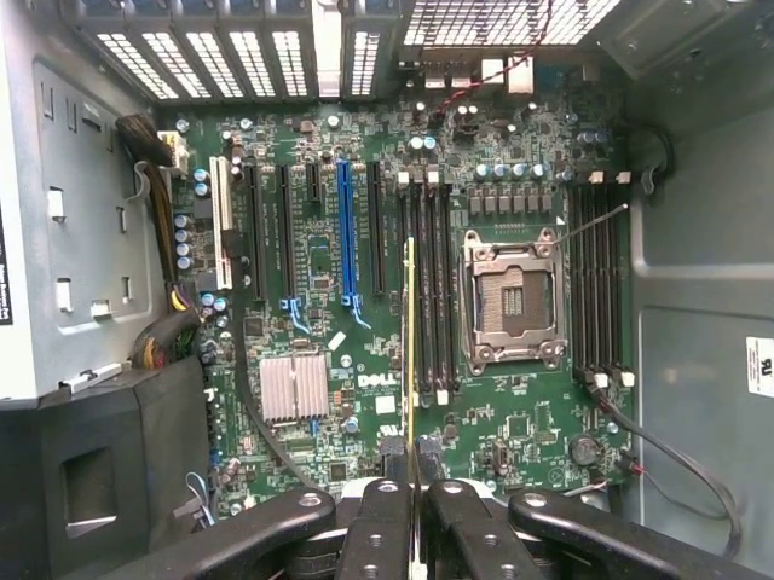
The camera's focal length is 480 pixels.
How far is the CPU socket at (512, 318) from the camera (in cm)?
34.1
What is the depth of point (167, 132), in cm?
29.2
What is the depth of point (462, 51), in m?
0.299
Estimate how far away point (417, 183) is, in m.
0.320
